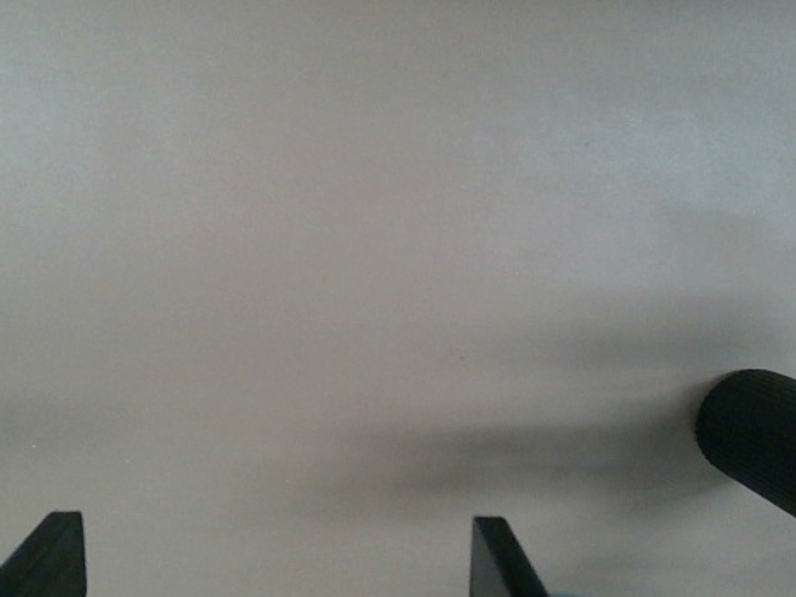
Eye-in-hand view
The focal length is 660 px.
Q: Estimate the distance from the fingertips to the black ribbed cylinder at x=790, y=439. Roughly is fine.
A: Approximately 18 in.
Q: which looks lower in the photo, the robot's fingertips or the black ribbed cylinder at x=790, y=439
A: The robot's fingertips.
